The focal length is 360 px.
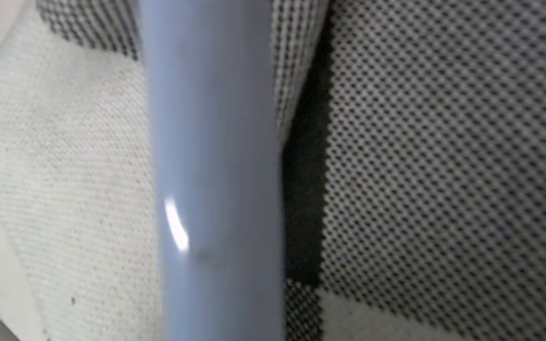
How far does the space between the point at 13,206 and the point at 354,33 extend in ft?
0.277

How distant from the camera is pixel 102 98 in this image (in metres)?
0.071

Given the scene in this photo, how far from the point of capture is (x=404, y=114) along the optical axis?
70mm

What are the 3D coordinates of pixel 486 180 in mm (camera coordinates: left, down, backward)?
(-36, 1, -68)

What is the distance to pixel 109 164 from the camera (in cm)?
7.4

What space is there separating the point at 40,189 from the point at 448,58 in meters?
0.086

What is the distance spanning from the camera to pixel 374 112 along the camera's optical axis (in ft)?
0.236

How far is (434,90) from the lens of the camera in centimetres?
6.7

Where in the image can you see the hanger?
(211, 161)

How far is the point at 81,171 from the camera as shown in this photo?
7.5 cm

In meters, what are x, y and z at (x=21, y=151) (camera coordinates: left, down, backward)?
(0.058, -0.004, -0.075)

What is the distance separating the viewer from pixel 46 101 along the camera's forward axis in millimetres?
72

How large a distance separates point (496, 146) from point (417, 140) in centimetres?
1.2

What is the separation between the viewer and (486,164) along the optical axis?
67 millimetres
